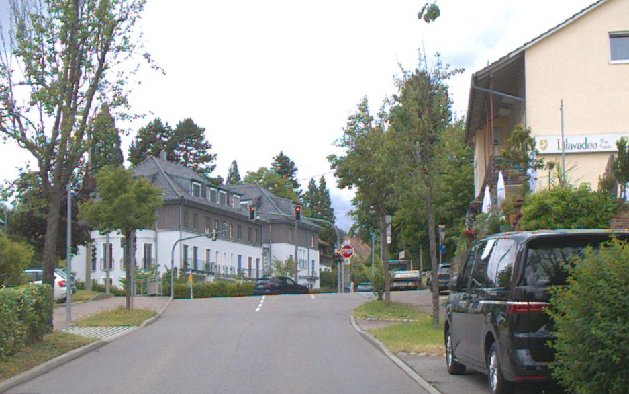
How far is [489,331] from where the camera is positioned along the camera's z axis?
12892 mm

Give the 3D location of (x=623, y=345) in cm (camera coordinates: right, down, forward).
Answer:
(249, 115, 874)

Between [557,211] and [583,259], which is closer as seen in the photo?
[583,259]

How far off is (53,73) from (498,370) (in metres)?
14.0

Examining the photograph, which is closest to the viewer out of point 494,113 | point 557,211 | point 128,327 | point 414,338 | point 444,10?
point 444,10

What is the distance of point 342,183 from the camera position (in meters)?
35.5

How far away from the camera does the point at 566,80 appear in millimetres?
40703

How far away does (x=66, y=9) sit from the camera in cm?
2139

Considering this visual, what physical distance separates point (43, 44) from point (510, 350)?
45.9ft

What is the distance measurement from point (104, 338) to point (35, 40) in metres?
6.88

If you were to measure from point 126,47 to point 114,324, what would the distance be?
10.1 m

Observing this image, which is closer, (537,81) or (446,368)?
(446,368)

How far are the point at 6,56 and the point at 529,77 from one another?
2414cm

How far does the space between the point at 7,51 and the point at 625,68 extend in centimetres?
2597

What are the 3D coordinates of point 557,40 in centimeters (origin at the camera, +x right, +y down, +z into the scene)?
(907, -555, 4092)

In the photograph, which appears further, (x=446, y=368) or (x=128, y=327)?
(x=128, y=327)

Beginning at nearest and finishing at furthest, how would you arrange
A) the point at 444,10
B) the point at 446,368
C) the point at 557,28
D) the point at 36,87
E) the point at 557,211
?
the point at 444,10 < the point at 446,368 < the point at 36,87 < the point at 557,211 < the point at 557,28

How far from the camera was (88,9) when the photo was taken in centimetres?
2272

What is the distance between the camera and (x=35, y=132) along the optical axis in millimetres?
21688

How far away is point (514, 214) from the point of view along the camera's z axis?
100ft

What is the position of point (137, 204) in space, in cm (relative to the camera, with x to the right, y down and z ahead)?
(-549, 21, 3366)

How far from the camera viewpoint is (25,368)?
56.3 ft

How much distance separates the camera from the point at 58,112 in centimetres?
2158
